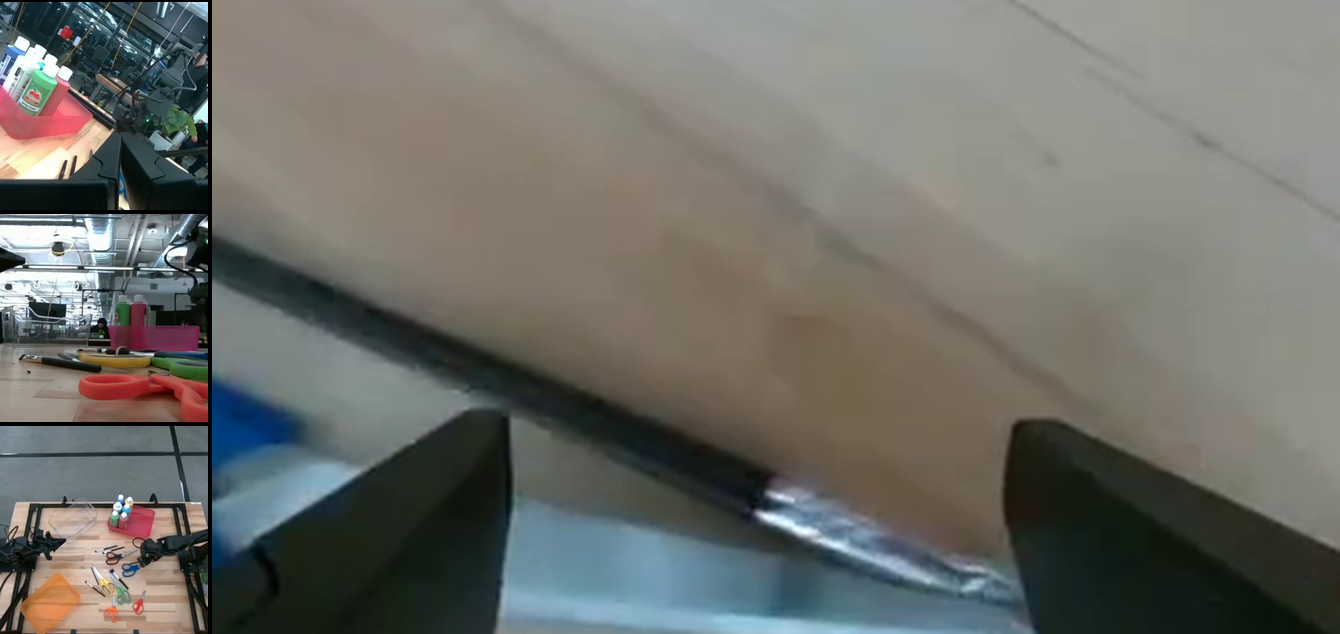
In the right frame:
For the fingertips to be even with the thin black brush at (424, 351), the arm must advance 2.4 centimetres.
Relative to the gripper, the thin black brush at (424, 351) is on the left.
